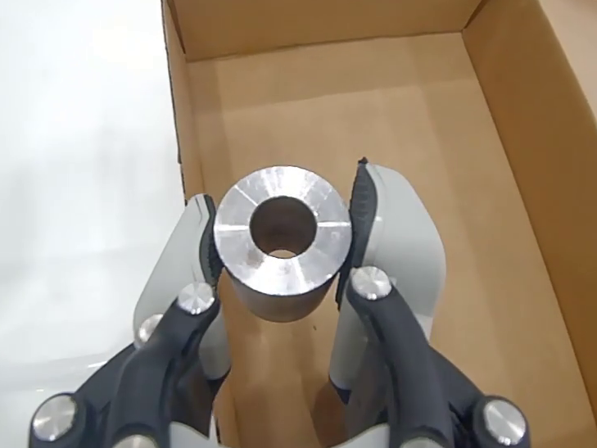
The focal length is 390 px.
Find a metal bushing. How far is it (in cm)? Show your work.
Location: (310, 259)
Edge pixels: (227, 271), (348, 208)
Span in the image = √((348 - 227)² + (271 - 208)²) = 136 px
True span ≈ 3.8 cm
Distance from the camera = focal length · true span / span in the image = 390 · 3.8 / 136 = 10.9 cm
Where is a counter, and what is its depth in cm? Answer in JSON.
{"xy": [6, 106], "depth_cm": 24.5}
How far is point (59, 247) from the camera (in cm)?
22.2
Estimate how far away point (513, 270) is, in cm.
23.6
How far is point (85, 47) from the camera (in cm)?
26.2
